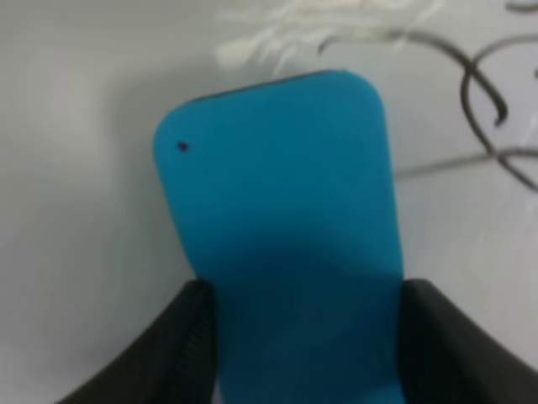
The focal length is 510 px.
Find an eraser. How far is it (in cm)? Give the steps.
Location: (282, 219)
Endpoints: (188, 258), (397, 233)
Size in the image = √((397 − 188)² + (258 − 233)²) = 210 px
Real size ≈ 4.8 cm
Distance from the camera = focal length × real size ÷ size in the image = 510 × 4.8 ÷ 210 = 11.7 cm
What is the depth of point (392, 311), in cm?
11.6
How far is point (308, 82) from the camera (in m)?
0.109
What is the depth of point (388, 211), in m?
0.116
